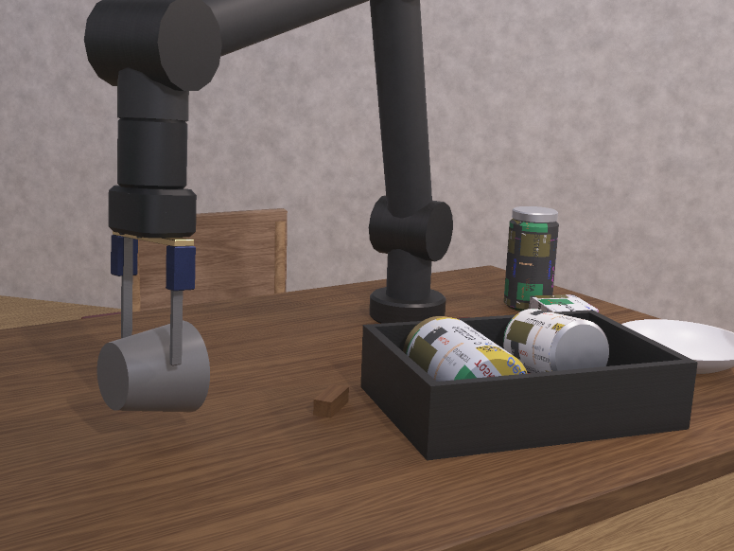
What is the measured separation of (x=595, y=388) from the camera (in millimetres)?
909

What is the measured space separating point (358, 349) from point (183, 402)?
34.9 cm

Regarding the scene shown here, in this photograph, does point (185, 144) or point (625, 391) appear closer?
point (185, 144)

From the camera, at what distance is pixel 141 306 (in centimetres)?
217.4

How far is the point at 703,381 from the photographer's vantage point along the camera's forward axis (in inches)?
43.66

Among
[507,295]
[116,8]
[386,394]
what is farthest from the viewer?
[507,295]

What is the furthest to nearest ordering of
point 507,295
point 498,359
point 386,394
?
point 507,295 → point 386,394 → point 498,359

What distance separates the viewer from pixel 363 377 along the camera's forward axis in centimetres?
103.7

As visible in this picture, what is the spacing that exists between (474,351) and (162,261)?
55.47 inches

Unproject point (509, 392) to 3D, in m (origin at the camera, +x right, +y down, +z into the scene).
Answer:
(0.137, 0.113, 0.877)

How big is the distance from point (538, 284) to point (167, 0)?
0.757 meters

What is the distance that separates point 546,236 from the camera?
1348 mm

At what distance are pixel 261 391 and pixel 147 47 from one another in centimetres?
40.9

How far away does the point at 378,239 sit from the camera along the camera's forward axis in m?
1.283

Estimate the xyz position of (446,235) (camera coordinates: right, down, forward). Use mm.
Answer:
(114, -57, 1296)

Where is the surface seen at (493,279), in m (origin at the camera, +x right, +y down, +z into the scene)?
(0.219, 0.007, 1.573)

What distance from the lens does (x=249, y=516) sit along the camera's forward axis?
0.751 meters

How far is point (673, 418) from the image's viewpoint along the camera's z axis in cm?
95.1

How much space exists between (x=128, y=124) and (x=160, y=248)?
4.504 feet

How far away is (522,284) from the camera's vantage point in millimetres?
1367

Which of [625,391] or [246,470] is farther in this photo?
[625,391]

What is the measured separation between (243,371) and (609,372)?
0.428 meters

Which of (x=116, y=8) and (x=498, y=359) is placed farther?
(x=498, y=359)
